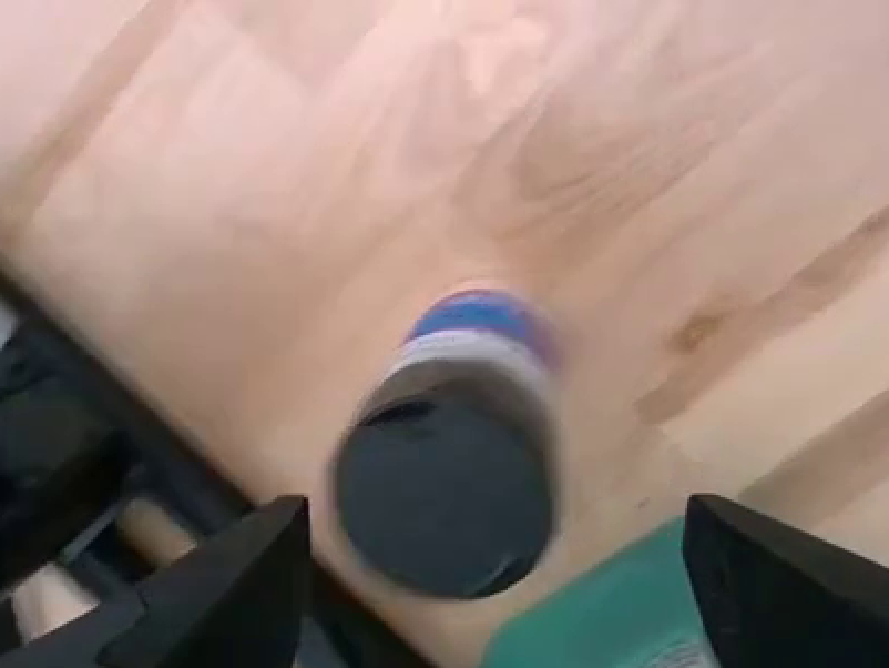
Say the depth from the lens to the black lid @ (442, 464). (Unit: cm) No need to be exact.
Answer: Approximately 14 cm
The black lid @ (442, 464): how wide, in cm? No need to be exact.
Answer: Approximately 4 cm
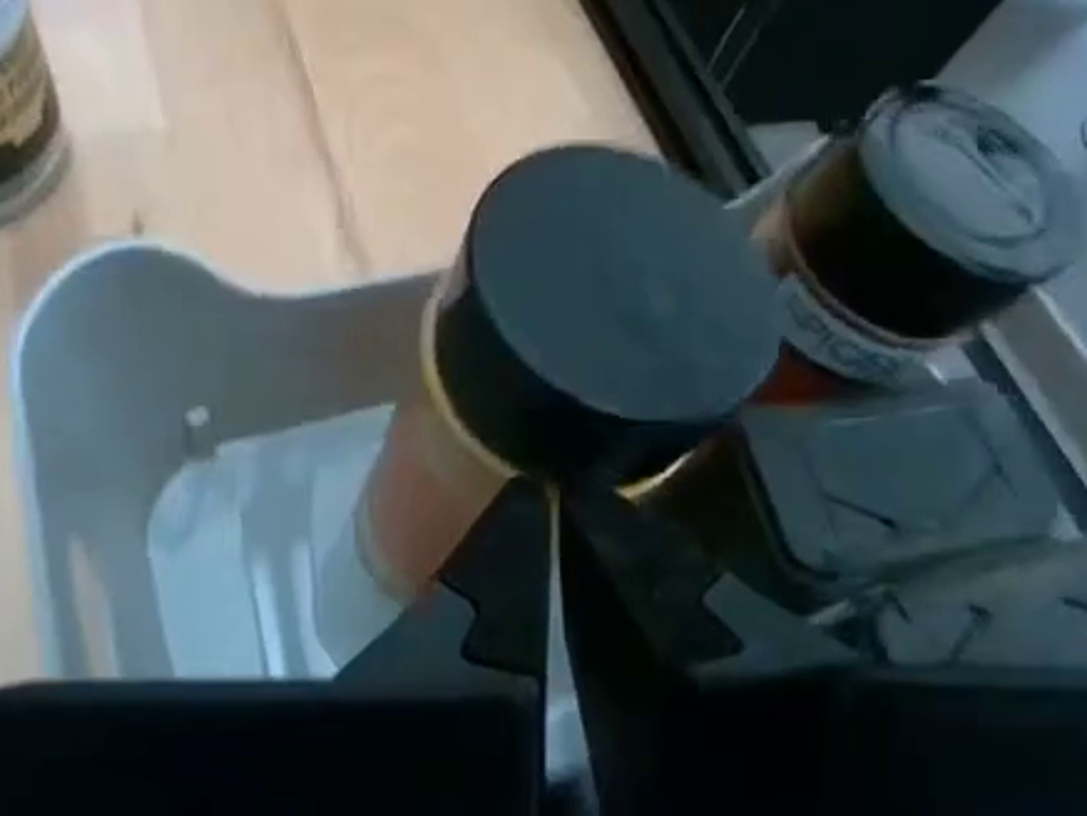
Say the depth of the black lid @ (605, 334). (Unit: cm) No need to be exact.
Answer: Approximately 10 cm
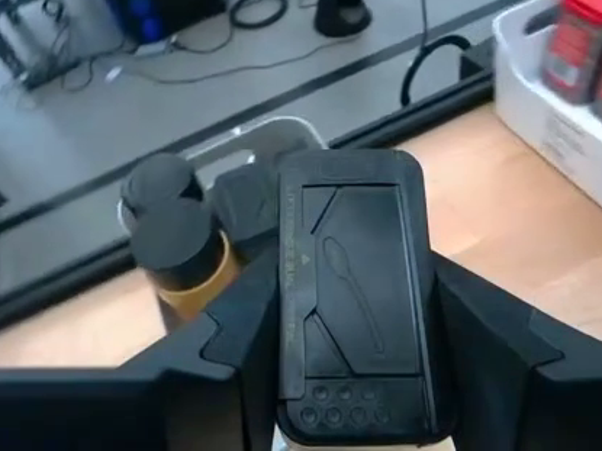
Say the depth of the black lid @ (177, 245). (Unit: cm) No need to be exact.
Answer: Approximately 24 cm
